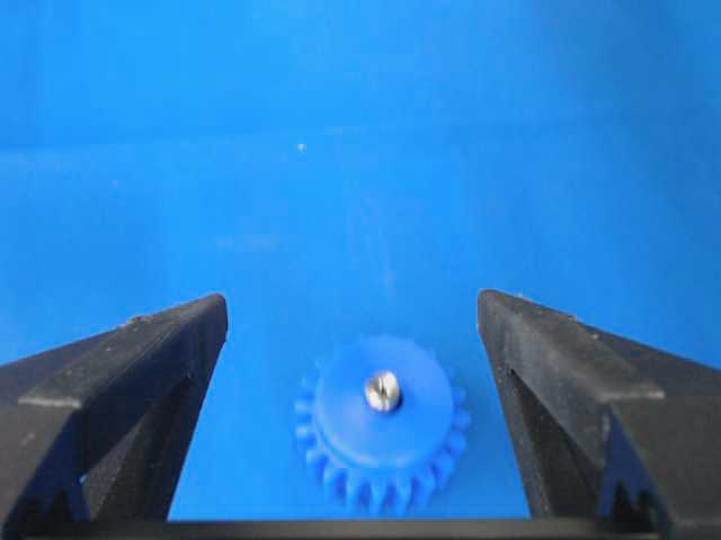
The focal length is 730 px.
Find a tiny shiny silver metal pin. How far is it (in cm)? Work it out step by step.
Location: (383, 389)
Edge pixels: (383, 371), (383, 412)
Apparent size = 412 - 371 = 41 px
Real size ≈ 1.4 cm
Depth = focal length × real size / apparent size = 730 × 1.4 / 41 = 24.9 cm
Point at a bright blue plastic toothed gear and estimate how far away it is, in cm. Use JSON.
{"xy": [382, 423], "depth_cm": 24.8}
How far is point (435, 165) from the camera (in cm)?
36.2
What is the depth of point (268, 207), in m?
0.347
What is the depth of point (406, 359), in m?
0.261
